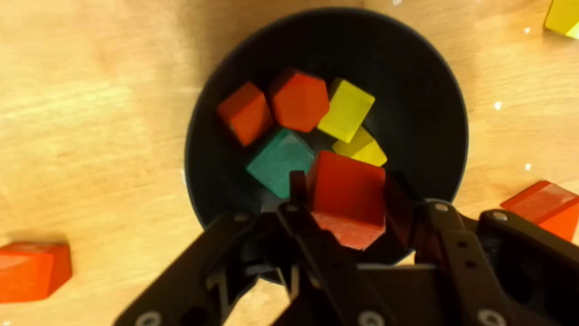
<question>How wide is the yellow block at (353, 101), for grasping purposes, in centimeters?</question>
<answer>2.6 centimeters.</answer>
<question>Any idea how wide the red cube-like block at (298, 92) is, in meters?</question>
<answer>0.040 meters.</answer>
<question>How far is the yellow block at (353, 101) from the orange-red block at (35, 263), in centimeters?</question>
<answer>24.4 centimeters.</answer>
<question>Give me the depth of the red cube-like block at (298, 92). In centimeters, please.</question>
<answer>20.8 centimeters.</answer>
